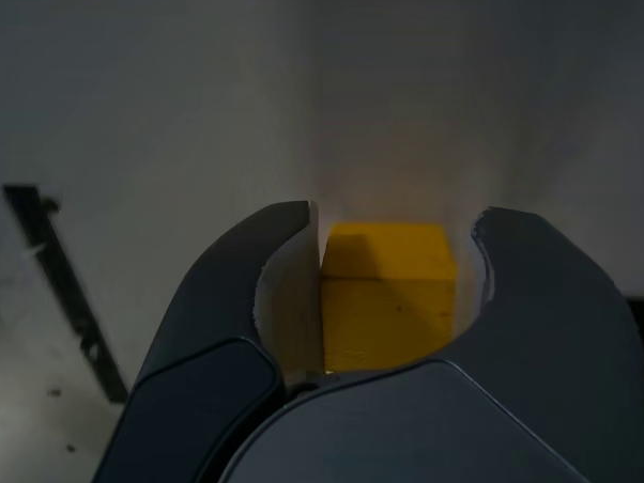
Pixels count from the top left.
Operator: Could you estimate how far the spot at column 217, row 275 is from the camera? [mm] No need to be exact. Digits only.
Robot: 88
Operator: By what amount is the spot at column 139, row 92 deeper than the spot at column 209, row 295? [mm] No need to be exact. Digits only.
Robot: 71
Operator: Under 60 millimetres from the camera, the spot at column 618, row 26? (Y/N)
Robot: N
